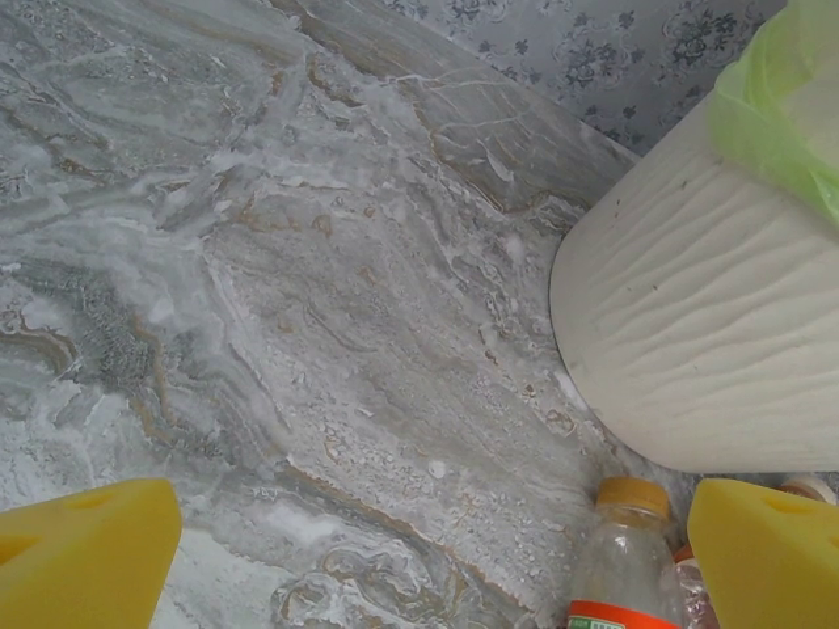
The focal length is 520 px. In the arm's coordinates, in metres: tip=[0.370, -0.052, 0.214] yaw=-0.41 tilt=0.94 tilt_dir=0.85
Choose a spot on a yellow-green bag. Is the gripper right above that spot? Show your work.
Yellow-green bag: at (755, 131)
Spot straight below the gripper: (287, 536)
Gap right in the image ≈ 0.139 m
Gap up in the image ≈ 0.143 m
Image right, in the arm's axes = (cos(yaw), sin(yaw)) = (cos(-0.41), sin(-0.41)) = (0.917, -0.399)
Image up, in the arm's axes = (-sin(yaw), cos(yaw)) = (0.399, 0.917)
Move = gap right × image right + gap up × image up = 0.139 × (0.917, -0.399) + 0.143 × (0.399, 0.917) = (0.185, 0.076) m
Target = tip + move = (0.370, -0.052) + (0.185, 0.076) = (0.555, 0.024) m
Distance to move = √(0.185² + 0.076²) = 0.200 m
Lined up (within 0.02 m)? 0.200 ≥ 0.02, so no
